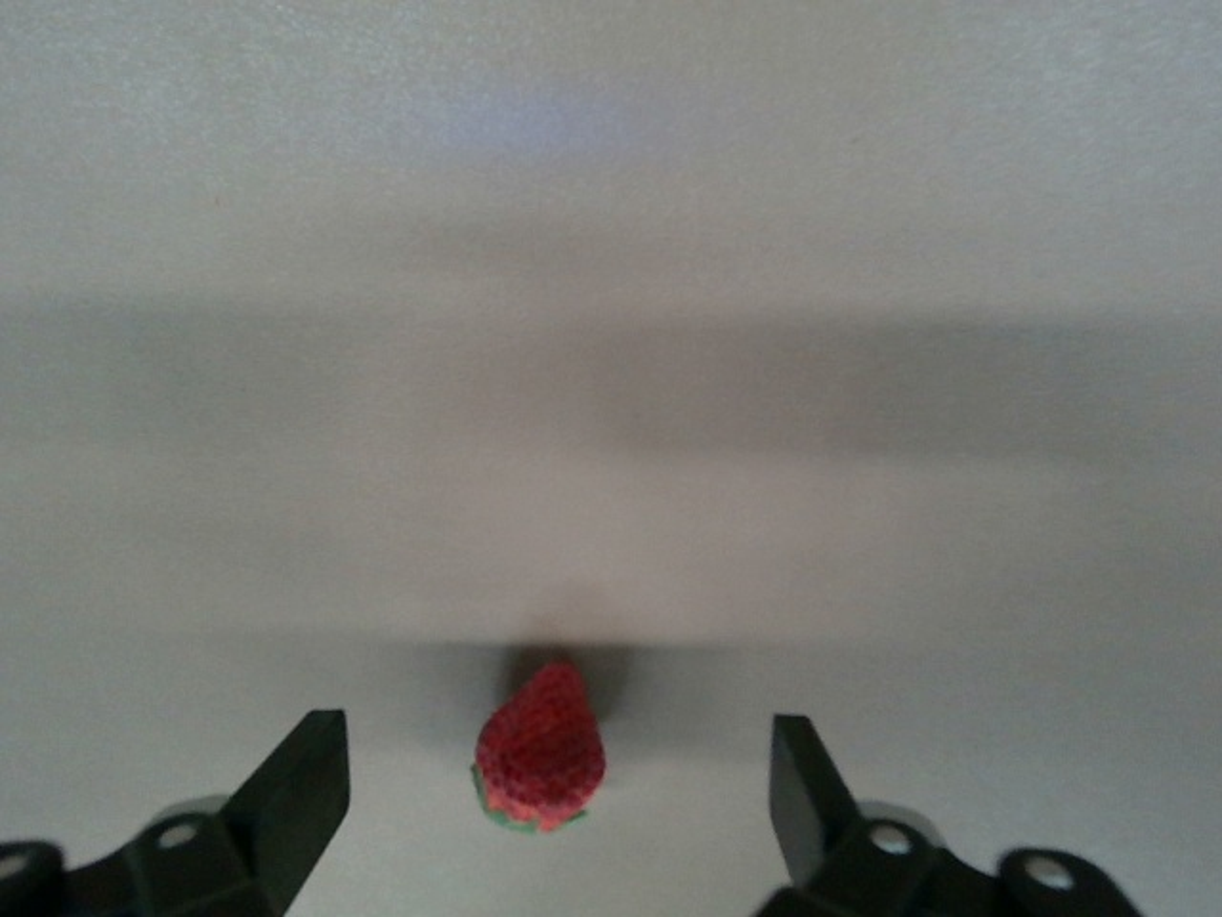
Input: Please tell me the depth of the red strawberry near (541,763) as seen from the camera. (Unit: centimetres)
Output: Approximately 16.9cm.
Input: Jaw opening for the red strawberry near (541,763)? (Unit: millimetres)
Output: Approximately 30mm.
